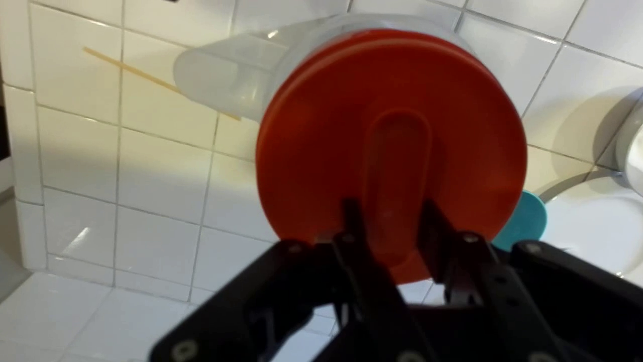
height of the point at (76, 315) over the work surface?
0.056 metres
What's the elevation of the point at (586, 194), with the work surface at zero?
0.015 metres
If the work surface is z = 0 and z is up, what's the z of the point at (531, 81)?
0.000 metres
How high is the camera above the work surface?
0.409 metres
